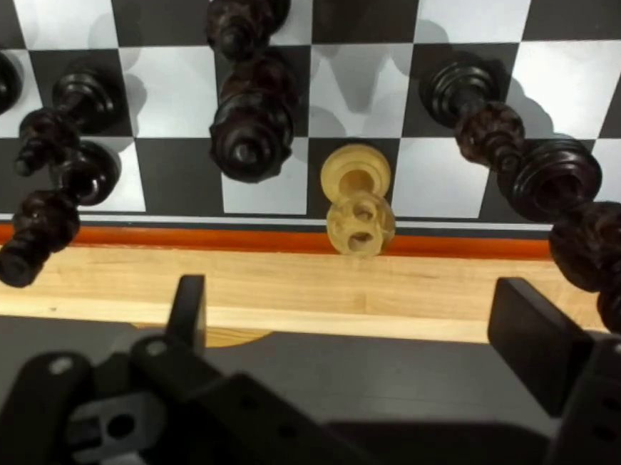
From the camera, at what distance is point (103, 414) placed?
0.342 feet

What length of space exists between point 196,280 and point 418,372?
178.6cm

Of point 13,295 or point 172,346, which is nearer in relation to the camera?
point 172,346

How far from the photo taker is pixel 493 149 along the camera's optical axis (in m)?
0.169

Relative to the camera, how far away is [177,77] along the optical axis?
0.216 metres

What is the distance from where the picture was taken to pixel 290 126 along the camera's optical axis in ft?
0.565

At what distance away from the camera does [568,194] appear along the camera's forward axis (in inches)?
8.65

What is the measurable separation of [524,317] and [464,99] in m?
0.088

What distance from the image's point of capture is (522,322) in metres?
0.149

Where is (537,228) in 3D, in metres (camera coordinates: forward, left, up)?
(0.253, -0.104, 0.002)

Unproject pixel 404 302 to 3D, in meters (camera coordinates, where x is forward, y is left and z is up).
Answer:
(0.303, -0.053, -0.040)

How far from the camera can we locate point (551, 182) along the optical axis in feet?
0.737

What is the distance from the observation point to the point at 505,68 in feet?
0.702

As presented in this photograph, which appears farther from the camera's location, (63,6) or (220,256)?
(220,256)

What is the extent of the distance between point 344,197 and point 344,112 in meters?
0.047

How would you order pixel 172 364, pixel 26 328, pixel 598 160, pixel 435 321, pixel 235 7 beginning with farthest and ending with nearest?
pixel 26 328 → pixel 435 321 → pixel 598 160 → pixel 235 7 → pixel 172 364

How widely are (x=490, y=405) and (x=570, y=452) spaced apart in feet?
6.572

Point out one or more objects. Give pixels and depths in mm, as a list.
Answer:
- chess board (197, 239): 266 mm
